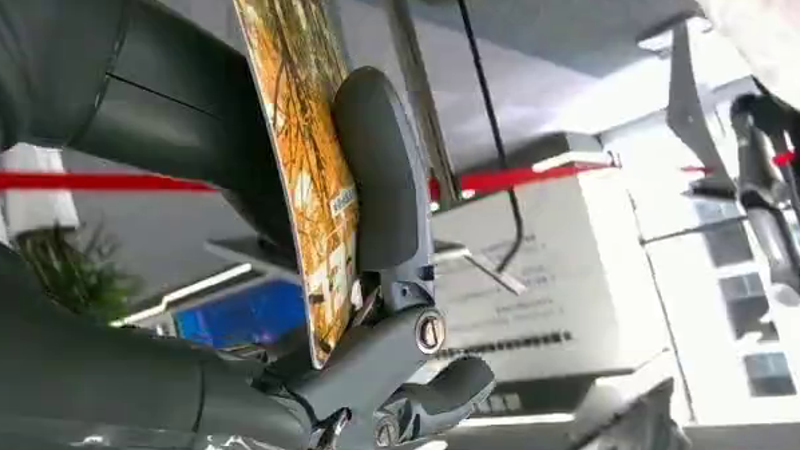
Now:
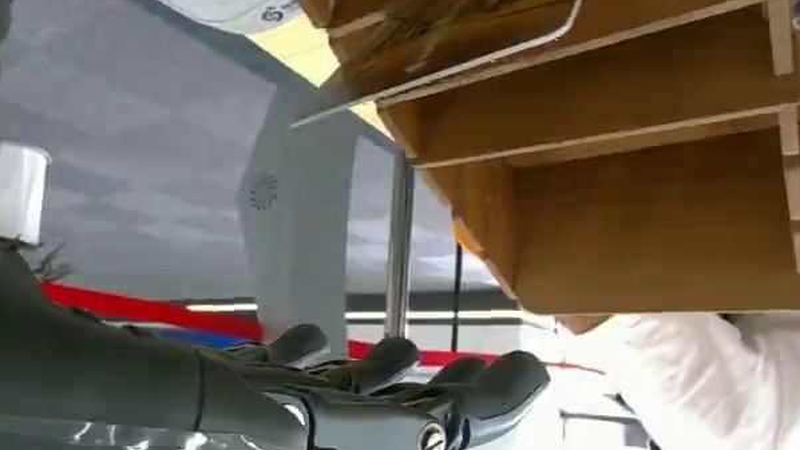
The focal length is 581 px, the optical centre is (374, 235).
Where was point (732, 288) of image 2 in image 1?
out of view
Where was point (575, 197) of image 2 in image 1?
out of view
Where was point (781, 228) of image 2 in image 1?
out of view
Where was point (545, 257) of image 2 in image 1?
out of view
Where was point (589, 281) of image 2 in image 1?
out of view
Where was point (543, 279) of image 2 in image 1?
out of view
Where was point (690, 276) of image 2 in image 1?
out of view
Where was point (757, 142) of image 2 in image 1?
out of view
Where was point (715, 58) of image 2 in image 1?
out of view
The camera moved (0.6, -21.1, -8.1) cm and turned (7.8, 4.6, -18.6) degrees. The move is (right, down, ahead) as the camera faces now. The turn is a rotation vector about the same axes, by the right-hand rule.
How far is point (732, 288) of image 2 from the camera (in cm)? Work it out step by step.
Same point in image 1: out of view, so can't triangulate
Estimated depth ≈ 19.0 cm
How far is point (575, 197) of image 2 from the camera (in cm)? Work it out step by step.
Same point in image 1: out of view, so can't triangulate
Estimated depth ≈ 23.1 cm
